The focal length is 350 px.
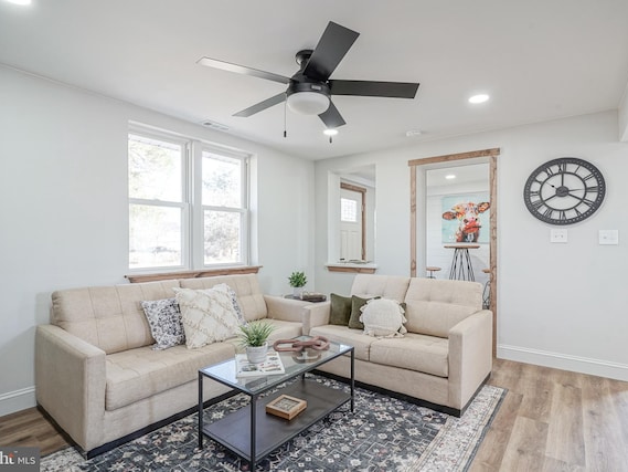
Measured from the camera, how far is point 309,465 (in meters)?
1.95

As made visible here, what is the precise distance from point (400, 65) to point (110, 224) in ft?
8.80

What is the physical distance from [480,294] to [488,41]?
2.03 metres

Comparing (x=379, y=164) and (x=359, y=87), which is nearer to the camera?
(x=359, y=87)

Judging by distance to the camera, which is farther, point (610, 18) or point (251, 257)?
point (251, 257)

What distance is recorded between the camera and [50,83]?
2727 mm

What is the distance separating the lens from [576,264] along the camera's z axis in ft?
11.2

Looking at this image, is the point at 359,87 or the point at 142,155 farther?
the point at 142,155

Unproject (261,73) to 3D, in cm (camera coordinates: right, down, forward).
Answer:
(-31, -94, 204)

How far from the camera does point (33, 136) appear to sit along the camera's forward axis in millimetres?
2655

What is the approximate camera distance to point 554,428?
2356mm

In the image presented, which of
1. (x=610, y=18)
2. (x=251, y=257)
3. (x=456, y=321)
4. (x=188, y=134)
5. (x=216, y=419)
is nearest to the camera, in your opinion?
(x=610, y=18)

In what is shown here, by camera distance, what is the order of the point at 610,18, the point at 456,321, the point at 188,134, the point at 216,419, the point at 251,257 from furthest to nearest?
the point at 251,257 > the point at 188,134 > the point at 456,321 > the point at 216,419 > the point at 610,18

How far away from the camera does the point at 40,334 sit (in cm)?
253

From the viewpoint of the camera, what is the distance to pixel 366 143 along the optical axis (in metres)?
4.41

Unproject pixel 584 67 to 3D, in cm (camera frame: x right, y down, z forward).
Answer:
(190, -118, 247)

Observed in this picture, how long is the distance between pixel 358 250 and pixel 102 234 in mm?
4354

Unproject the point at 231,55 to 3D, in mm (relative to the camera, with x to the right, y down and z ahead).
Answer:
(-554, -1204, 2362)

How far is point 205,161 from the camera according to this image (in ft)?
13.2

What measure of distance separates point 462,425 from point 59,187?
3.46m

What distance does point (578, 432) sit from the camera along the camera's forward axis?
2305 mm

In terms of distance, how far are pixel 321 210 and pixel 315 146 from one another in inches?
41.9

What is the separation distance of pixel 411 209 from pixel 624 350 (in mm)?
2454
